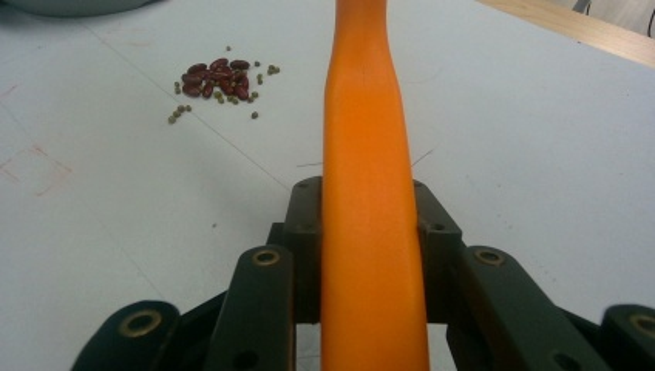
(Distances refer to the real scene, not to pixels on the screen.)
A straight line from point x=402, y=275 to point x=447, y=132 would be 20 centimetres long.
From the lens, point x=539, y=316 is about 5 centimetres away.
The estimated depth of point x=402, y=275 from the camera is 7 centimetres.
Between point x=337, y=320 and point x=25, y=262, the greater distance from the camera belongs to point x=25, y=262.
